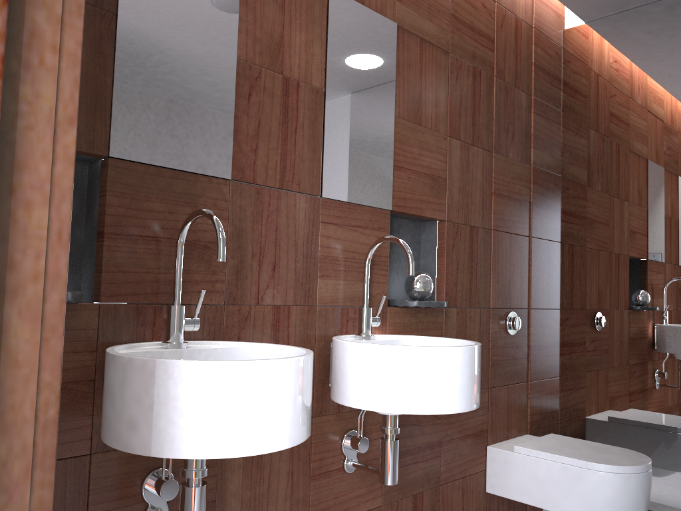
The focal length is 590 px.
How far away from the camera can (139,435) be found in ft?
3.35

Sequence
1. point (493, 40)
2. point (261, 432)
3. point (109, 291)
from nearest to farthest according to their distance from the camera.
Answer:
1. point (261, 432)
2. point (109, 291)
3. point (493, 40)

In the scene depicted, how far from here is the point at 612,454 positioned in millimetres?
2161

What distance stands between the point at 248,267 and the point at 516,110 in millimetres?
1571

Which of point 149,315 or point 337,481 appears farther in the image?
point 337,481

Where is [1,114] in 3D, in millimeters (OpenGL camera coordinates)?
(-308, 128, -536)

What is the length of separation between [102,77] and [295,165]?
56cm

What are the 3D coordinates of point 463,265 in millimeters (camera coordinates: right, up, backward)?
(467, -39, -2245)

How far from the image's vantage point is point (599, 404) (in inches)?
104

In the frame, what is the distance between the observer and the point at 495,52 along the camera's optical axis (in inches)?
96.2

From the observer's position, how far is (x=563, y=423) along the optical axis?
2748mm

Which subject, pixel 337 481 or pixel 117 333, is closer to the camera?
pixel 117 333

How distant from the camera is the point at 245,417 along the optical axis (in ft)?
3.39

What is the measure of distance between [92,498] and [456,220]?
1514mm

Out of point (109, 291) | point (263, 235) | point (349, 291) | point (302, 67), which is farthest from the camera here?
point (349, 291)

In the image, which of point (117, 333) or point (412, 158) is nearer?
point (117, 333)

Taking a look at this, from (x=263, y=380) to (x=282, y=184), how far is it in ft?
2.33

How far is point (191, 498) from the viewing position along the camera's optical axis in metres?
1.21

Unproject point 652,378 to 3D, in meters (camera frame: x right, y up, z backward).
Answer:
(1.32, -0.52, -2.49)

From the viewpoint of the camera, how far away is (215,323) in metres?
1.46

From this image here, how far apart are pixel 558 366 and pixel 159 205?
211 cm

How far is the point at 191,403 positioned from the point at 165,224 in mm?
515

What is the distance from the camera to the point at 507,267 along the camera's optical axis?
2.47m
